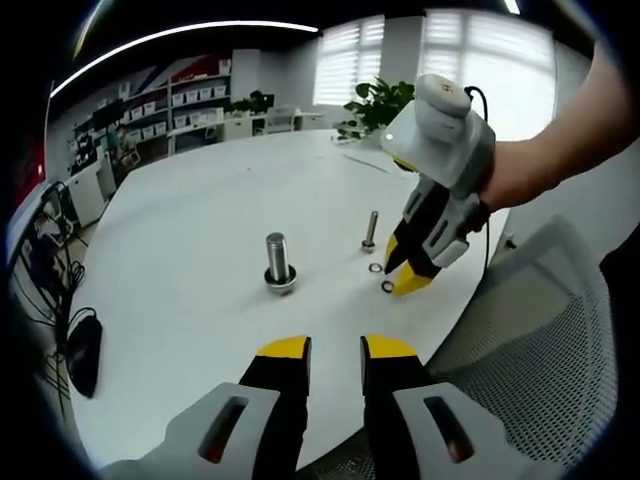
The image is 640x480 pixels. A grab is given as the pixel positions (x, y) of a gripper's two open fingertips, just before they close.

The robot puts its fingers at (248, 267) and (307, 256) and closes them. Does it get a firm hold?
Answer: Yes

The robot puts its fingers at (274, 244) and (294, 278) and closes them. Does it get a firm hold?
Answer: Yes

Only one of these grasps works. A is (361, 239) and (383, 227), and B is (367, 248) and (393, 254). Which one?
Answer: A

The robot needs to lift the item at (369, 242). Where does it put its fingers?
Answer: [[359, 231], [383, 233]]

